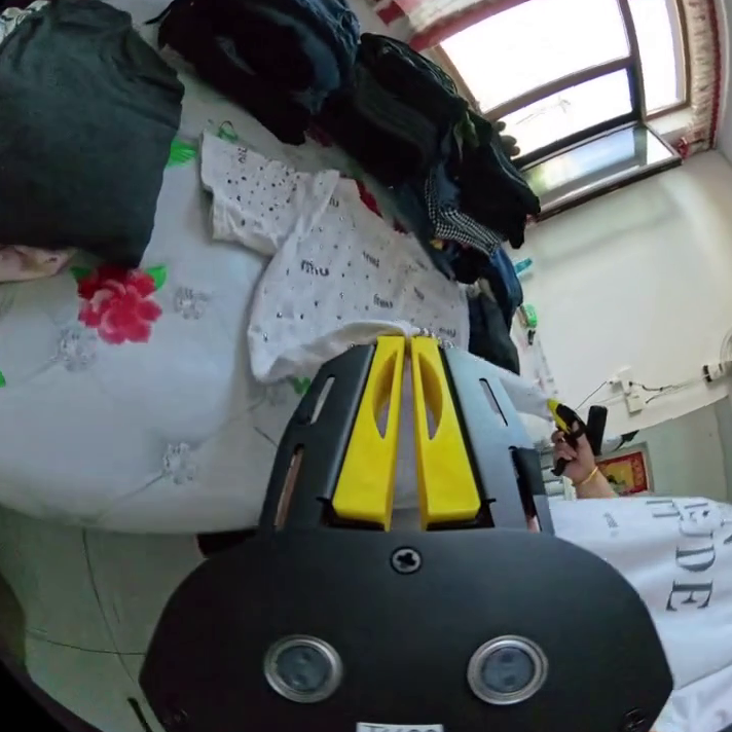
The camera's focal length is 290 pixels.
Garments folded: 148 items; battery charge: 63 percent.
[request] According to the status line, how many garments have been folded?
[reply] 148 items
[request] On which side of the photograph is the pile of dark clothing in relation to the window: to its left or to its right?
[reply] The pile of dark clothing is to the left of the window.
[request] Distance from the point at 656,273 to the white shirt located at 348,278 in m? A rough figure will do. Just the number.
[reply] 2.38
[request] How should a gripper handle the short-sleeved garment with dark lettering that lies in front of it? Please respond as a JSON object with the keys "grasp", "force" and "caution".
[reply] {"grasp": "pinch the fabric at an edge or hem", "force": "gentle but firm enough to prevent slipping", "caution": "move slowly to avoid stretching or snagging the fabric"}
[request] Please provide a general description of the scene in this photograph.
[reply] The photograph shows an indoor room in which garments are spread and piled on a pale, floral-patterned surface. A black gripper with yellow fingers occupies the foreground, and a person's hand holding a black and yellow device is visible on the right. A window with a patterned curtain admits daylight at the upper right.
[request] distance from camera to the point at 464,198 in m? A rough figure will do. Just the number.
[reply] 0.61
